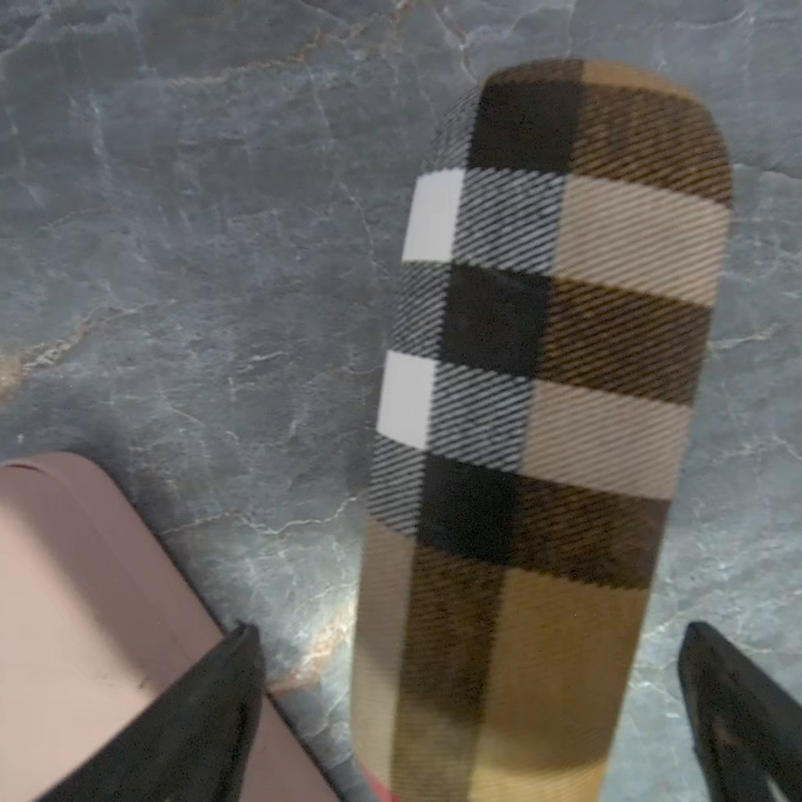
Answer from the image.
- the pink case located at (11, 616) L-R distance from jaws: Left: 101 mm.
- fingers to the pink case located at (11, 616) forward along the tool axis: 7 mm.
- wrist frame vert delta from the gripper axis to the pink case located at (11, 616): Up: 1 mm.
